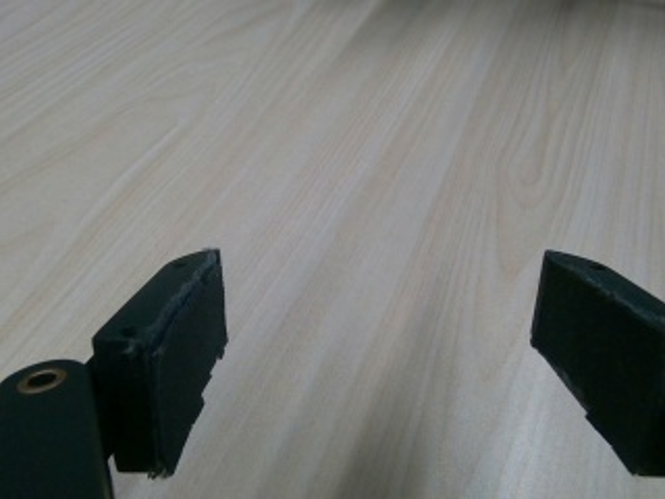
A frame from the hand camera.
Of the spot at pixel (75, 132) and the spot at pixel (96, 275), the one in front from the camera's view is the spot at pixel (96, 275).
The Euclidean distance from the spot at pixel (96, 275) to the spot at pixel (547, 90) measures 24 cm.
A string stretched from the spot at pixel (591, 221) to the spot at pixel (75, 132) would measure 23 cm.
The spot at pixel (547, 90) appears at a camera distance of 24 cm.
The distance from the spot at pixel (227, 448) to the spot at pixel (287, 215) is 9 cm.
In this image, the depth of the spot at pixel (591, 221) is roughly 19 cm.
